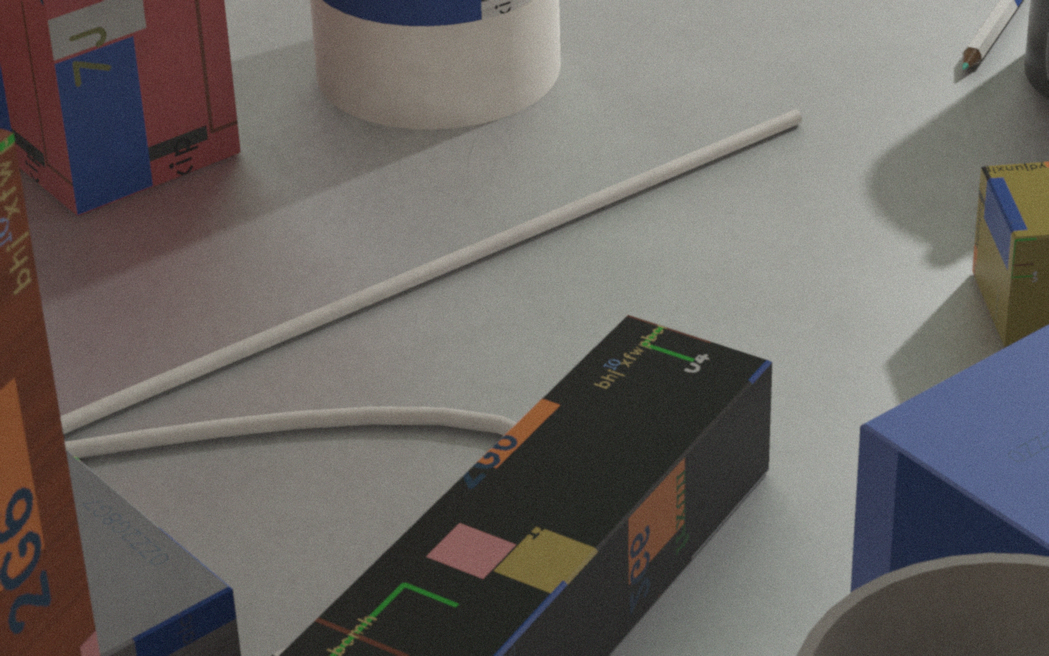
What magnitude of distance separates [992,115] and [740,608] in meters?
0.28

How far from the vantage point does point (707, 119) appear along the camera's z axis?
2.885ft

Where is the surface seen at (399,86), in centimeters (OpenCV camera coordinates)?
(-4.3, -8.3, 87.1)

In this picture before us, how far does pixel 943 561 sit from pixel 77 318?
0.35 meters

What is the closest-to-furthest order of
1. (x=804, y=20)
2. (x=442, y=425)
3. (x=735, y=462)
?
(x=735, y=462)
(x=442, y=425)
(x=804, y=20)

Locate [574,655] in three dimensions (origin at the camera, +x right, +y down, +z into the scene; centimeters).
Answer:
(1.3, 8.2, 63.6)

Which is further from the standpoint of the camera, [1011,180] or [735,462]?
[1011,180]

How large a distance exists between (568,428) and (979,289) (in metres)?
0.18

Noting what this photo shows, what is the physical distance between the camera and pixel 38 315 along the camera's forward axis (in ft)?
1.27

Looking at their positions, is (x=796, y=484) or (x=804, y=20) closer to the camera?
(x=796, y=484)

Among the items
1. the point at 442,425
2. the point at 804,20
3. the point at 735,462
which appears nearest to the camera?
the point at 735,462

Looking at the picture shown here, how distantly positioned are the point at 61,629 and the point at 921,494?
0.26m

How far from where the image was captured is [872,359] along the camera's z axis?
2.492 feet

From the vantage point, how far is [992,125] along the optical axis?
870 mm

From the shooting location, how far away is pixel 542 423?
0.67 meters

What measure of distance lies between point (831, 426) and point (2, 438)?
385 millimetres

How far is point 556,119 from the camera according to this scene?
2.895ft

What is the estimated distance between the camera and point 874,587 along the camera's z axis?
1.713 ft

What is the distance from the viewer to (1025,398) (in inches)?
24.56

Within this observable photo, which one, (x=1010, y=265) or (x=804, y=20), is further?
(x=804, y=20)

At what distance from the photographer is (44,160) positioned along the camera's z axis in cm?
84.3

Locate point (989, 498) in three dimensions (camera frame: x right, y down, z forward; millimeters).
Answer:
(108, 40, 592)

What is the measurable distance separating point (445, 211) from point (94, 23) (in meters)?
0.13
